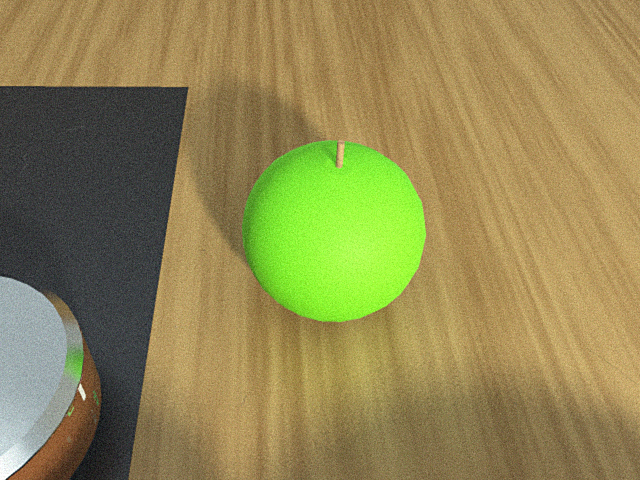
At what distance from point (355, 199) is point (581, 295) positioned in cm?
11.9

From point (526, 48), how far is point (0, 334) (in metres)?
0.349

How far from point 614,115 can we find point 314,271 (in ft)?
0.788

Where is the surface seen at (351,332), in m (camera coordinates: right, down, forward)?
(0.012, 0.036, 0.242)

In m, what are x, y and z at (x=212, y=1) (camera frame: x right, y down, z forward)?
(-0.074, -0.165, 0.427)

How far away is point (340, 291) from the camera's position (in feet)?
0.682

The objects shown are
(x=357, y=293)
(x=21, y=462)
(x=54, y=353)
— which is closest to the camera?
(x=21, y=462)

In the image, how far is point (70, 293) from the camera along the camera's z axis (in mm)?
249

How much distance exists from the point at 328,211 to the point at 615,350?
13.1 centimetres

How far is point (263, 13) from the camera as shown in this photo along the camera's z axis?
0.418 metres

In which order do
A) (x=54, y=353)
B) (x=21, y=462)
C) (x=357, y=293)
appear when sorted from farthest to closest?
(x=357, y=293)
(x=54, y=353)
(x=21, y=462)

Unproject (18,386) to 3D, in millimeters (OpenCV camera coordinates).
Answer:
(-88, 43, 181)

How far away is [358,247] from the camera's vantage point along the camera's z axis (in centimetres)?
20.2

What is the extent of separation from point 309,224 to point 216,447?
0.081 metres

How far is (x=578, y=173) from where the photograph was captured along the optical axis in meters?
0.315

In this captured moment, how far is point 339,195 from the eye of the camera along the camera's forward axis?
0.670 feet

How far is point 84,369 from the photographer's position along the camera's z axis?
193 mm

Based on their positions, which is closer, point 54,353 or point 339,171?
point 54,353

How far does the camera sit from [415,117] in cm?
34.3

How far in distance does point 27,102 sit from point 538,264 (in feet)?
0.909

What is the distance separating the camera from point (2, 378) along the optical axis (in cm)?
18.2

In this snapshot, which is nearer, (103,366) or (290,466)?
(290,466)
